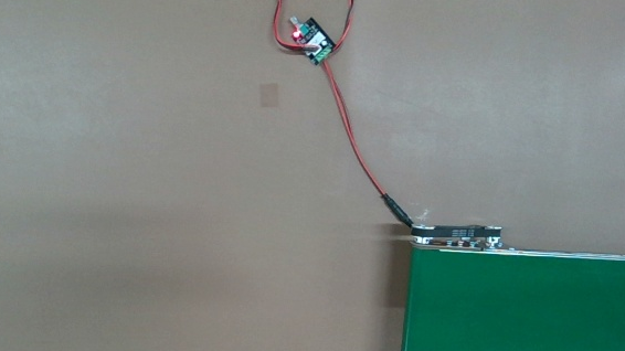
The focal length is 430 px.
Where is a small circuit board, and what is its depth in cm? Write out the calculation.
Location: (308, 32)
Edge pixels: (294, 17), (326, 56)
Size in pixels = sqrt((326 - 294)^2 + (56 - 17)^2) = 50 px
Real size ≈ 6.4 cm
Depth = focal length * real size / size in pixels = 430 * 6.4 / 50 = 55.0 cm
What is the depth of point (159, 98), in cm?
55.6
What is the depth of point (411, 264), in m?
0.52
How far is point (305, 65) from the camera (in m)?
0.55
